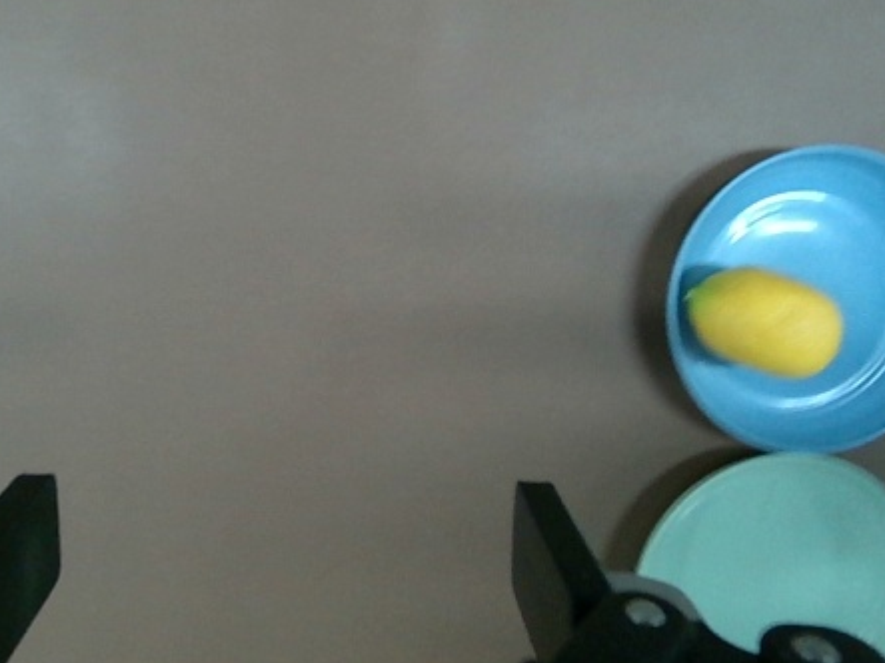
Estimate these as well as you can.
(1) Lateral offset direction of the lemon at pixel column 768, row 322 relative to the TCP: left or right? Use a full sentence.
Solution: The side of the gripper that the lemon at pixel column 768, row 322 is on is the right.
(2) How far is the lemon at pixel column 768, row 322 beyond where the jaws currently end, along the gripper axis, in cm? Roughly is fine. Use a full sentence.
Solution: The gripper's remaining advance to be level with the lemon at pixel column 768, row 322 is 28 centimeters.
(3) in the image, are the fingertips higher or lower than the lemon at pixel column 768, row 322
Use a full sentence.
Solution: The fingertips are lower in the image.
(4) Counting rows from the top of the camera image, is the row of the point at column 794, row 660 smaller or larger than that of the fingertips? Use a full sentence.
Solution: The row number is larger for the point at column 794, row 660.
